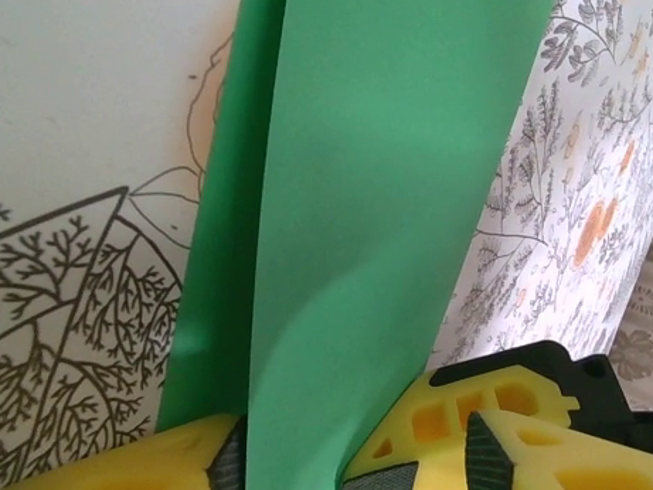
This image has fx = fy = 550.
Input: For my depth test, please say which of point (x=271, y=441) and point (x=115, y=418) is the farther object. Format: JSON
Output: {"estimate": "point (x=271, y=441)"}
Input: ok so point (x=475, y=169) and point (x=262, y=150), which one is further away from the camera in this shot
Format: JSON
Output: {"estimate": "point (x=475, y=169)"}
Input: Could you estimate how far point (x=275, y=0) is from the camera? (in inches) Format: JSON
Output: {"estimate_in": 2.9}
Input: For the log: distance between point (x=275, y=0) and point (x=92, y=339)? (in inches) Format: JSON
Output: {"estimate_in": 2.0}
